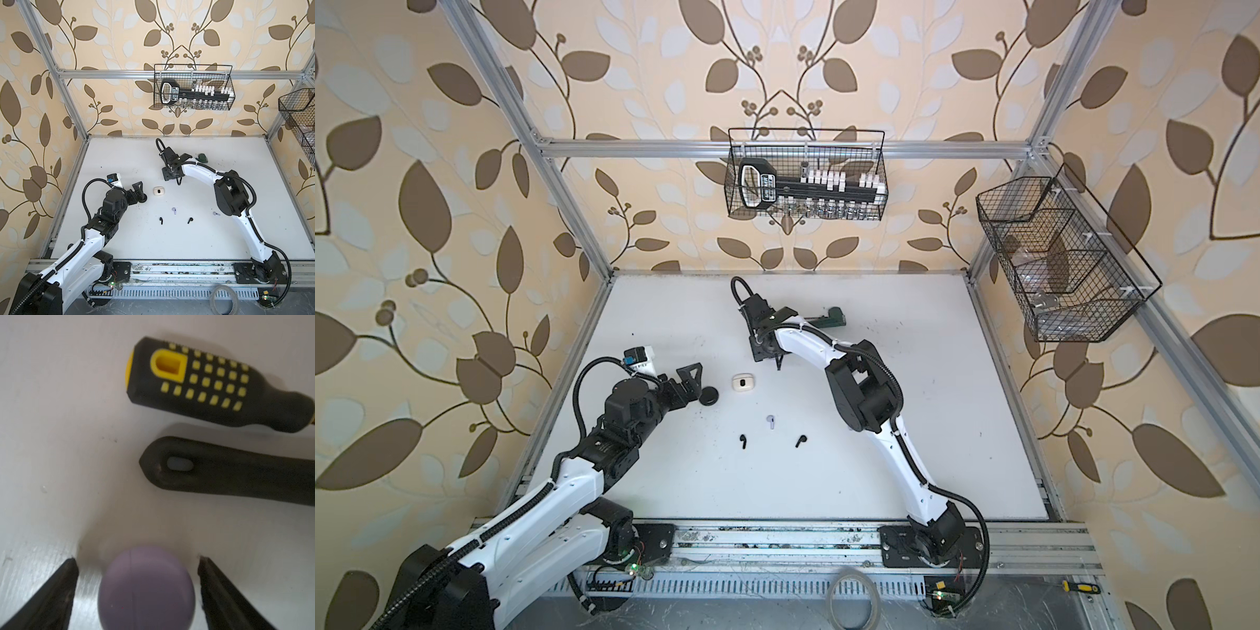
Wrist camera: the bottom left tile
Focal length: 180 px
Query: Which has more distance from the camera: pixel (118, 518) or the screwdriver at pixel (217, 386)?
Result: pixel (118, 518)
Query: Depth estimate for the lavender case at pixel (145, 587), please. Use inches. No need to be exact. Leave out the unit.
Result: 3
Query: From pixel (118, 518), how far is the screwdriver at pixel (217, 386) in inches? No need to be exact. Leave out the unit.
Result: 3
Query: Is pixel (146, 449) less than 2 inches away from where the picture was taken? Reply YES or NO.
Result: NO
